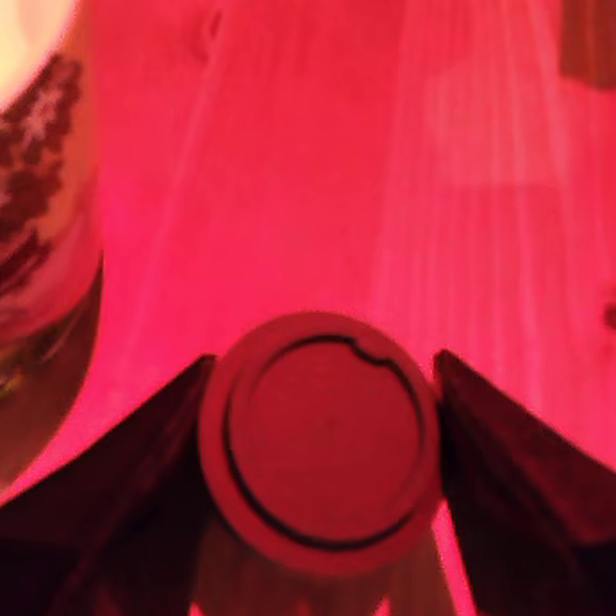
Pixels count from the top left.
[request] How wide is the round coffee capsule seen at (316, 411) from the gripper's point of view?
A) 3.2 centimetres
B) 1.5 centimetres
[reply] A)
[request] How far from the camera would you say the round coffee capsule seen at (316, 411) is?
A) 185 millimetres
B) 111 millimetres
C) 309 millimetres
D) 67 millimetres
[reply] B)
